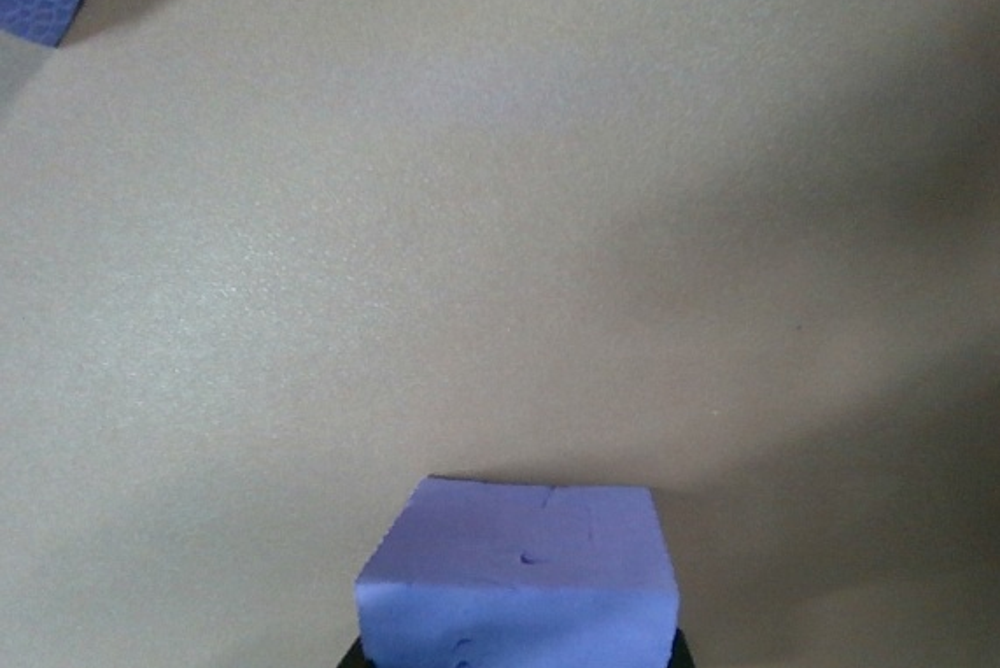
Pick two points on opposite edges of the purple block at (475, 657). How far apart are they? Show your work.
Actual size ≈ 6.0 cm
Endpoints: (367, 653), (664, 666)
Size in the image = √((664 - 367)² + (666 - 653)²) = 297 px
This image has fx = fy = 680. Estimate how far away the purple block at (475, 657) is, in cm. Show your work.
Depth = focal length · actual size / size in the image = 680 · 6.0 / 297 = 13.7 cm
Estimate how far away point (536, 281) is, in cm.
16.9
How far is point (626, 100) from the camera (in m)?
0.158
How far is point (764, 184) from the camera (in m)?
0.161
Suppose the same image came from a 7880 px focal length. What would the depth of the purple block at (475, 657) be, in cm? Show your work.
Depth = focal length · actual size / size in the image = 7880 · 6.0 / 297 = 159.2 cm
